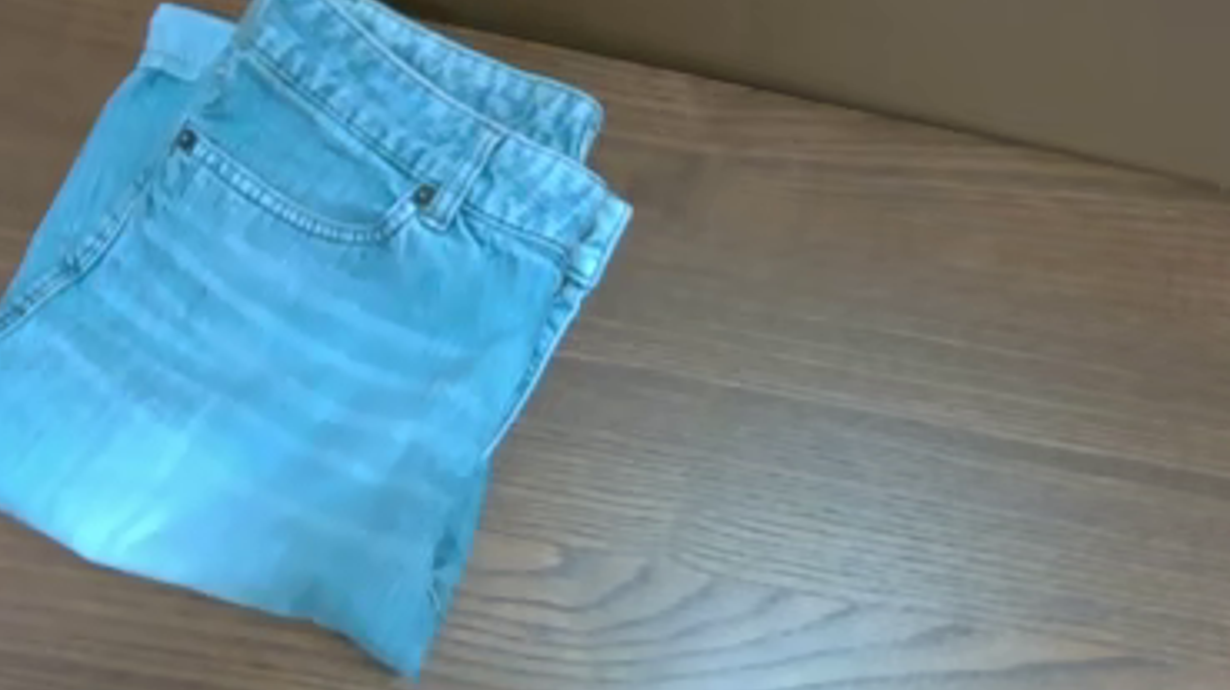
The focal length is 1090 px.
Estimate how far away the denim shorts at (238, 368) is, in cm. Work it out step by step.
True span ≈ 26.2 cm
Edge pixels: (142, 576), (402, 20)
Span in the image = √((402 − 142)² + (576 − 20)²) = 614 px
Depth = focal length × true span / span in the image = 1090 × 26.2 / 614 = 46.5 cm
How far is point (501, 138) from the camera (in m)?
0.47
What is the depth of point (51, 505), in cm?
43.0
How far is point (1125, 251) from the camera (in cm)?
55.9
